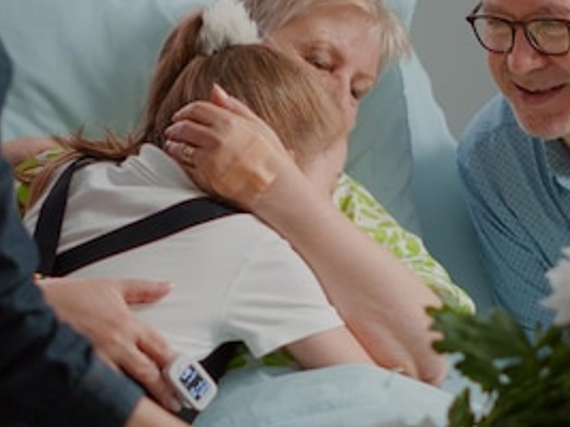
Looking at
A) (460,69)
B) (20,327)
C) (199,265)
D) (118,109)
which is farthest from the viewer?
(460,69)

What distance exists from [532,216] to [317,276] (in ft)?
1.78

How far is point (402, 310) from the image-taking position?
8.01 feet

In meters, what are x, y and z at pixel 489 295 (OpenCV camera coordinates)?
(0.29, 0.11, 2.97)

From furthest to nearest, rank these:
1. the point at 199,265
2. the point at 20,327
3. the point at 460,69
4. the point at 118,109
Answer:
the point at 460,69, the point at 118,109, the point at 199,265, the point at 20,327

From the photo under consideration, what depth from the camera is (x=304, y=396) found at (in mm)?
2210

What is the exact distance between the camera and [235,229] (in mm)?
2250

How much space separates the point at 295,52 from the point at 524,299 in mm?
504

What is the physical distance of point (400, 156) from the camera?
2.96 metres

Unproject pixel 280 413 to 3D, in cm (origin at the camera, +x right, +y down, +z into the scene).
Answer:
(0, 21, 220)

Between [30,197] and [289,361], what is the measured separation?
0.35 m

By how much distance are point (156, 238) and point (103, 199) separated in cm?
9

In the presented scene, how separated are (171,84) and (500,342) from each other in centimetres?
98

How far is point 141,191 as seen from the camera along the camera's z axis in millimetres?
2294

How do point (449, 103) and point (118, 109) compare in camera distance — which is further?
point (449, 103)

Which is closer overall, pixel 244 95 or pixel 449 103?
pixel 244 95

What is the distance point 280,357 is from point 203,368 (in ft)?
0.36

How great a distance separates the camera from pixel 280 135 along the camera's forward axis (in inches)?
98.4

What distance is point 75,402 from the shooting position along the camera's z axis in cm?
156

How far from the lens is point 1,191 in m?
1.50

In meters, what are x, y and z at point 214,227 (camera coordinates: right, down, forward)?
(-0.07, 0.01, 2.25)

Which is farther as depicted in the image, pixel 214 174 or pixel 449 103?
pixel 449 103

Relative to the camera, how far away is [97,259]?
2.26 m
